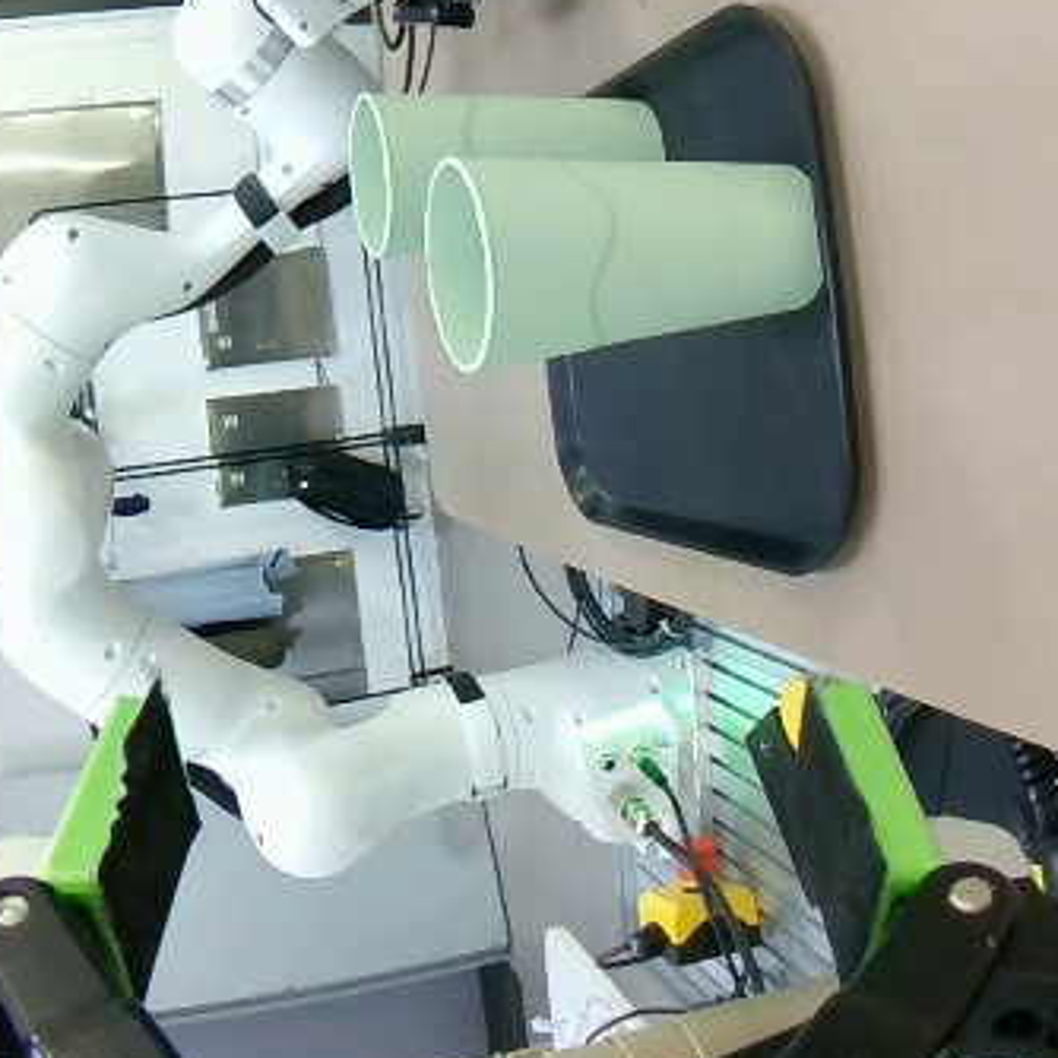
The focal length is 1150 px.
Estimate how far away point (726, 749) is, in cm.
91.2
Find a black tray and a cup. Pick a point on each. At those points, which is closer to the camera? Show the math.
Black tray: at (701, 441), depth ≈ 61.1 cm
Cup: at (555, 254), depth ≈ 42.8 cm
Comparison: 42.8 < 61.1
Closer to the camera: cup
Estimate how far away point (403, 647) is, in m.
4.514
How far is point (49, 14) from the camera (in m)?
4.140
